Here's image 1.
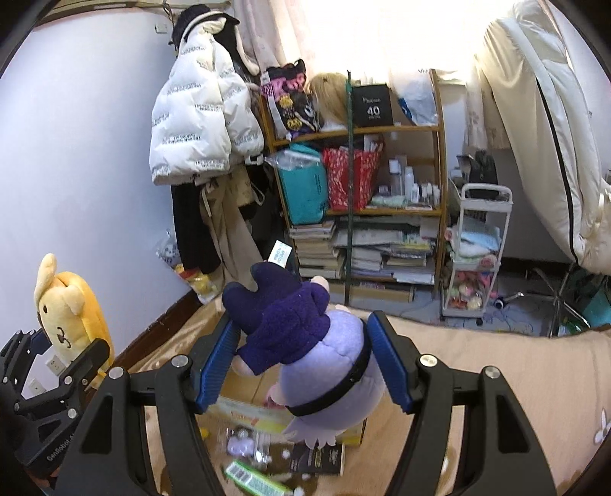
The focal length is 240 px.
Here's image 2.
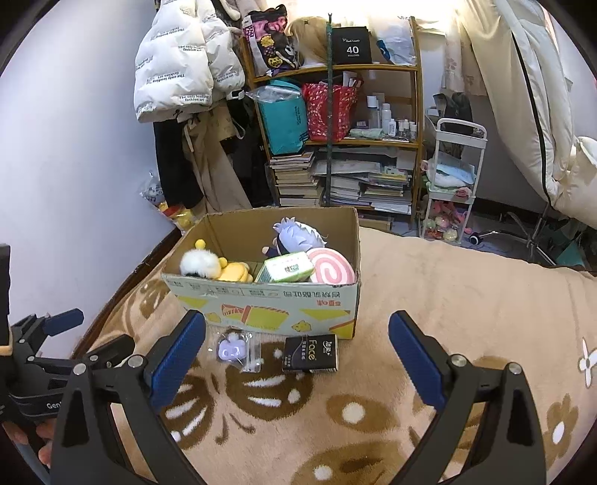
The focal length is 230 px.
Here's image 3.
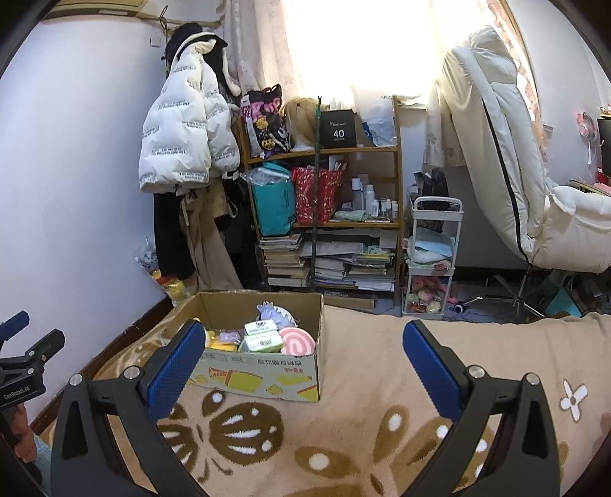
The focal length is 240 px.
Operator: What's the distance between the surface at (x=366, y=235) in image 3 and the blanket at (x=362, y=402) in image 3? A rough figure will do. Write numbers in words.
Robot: eighty-eight centimetres
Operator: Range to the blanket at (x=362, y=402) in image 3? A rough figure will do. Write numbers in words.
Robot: thirty centimetres
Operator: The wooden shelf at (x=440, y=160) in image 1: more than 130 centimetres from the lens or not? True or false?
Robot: false
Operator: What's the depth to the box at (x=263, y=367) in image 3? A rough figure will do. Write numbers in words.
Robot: twenty-eight centimetres
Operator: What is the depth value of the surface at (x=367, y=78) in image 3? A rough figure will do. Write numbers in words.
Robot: seventy-seven centimetres
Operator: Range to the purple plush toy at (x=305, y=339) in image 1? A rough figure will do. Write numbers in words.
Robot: ten centimetres
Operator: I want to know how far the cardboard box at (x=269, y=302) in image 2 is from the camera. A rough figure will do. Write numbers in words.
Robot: twenty-four centimetres
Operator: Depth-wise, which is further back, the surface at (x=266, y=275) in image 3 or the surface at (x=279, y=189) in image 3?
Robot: the surface at (x=266, y=275) in image 3
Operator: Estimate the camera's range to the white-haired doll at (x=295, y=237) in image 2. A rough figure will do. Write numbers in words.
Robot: thirty-one centimetres
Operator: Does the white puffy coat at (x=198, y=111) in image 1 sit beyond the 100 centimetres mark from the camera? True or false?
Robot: false
